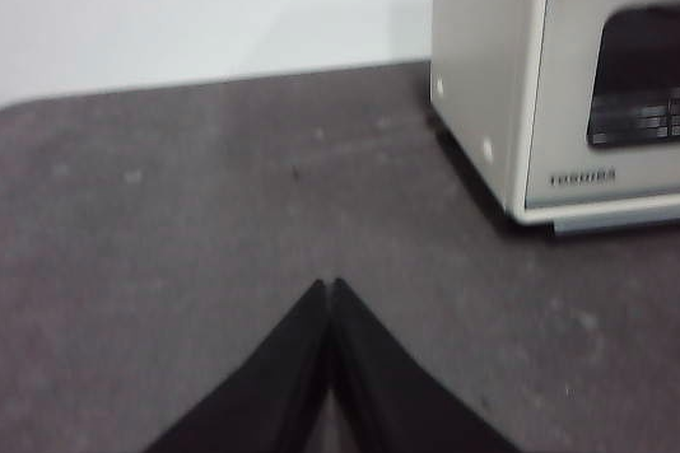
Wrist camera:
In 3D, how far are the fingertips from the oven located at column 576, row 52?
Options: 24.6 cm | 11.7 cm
24.6 cm

